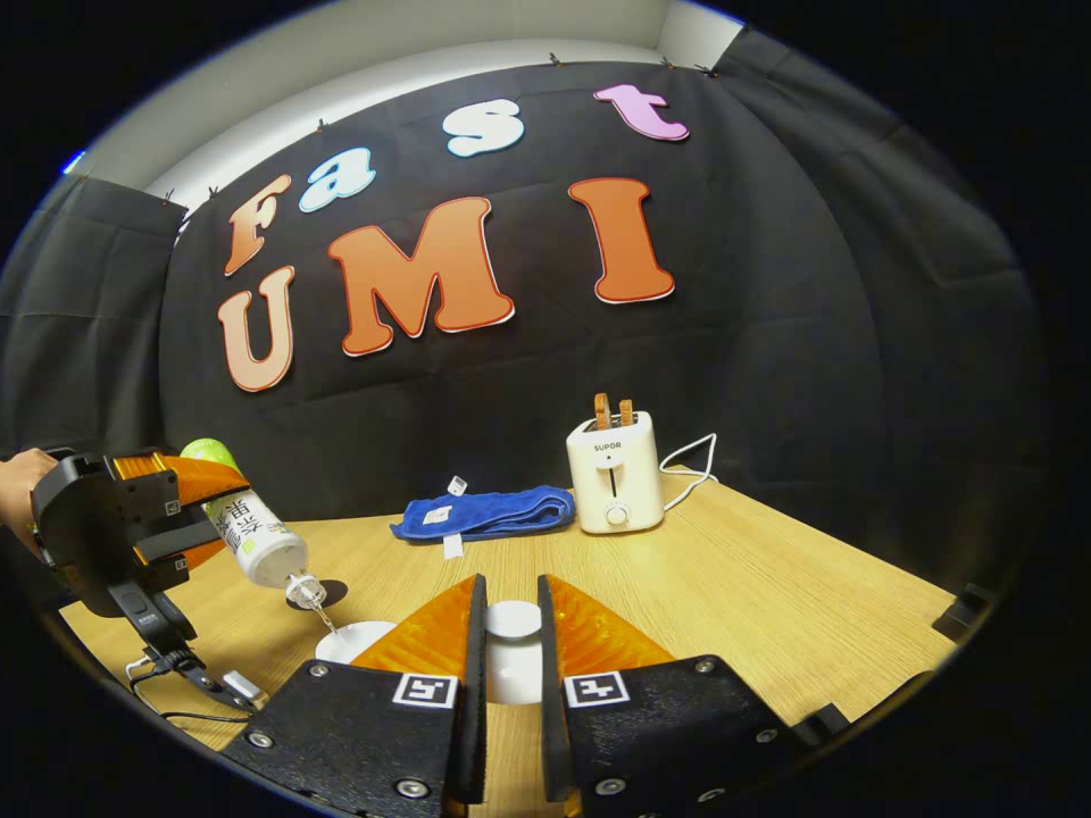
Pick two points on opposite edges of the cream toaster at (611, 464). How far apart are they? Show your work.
Actual size ~ 10.8 cm
Edge pixels: (570, 470), (657, 458)
Apparent size = sqrt((657 - 570)**2 + (470 - 458)**2) = 88 px
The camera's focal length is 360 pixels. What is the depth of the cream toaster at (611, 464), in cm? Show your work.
Depth = focal length * actual size / apparent size = 360 * 10.8 / 88 = 44.2 cm
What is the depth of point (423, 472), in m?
0.68
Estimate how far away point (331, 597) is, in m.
0.36
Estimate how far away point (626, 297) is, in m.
0.57
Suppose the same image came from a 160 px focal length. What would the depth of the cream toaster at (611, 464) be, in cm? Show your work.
Depth = focal length * actual size / apparent size = 160 * 10.8 / 88 = 19.6 cm
